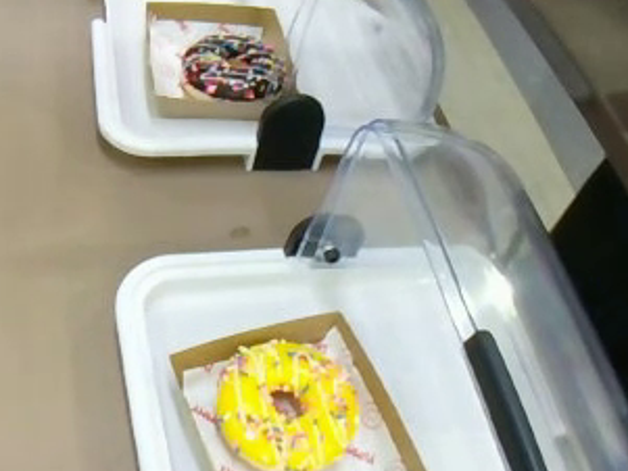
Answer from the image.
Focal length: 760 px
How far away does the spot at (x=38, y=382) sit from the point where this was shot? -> 473 mm
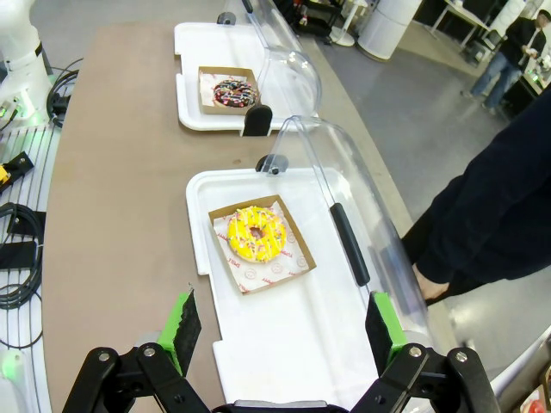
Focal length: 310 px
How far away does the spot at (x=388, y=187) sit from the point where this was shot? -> 2023 mm
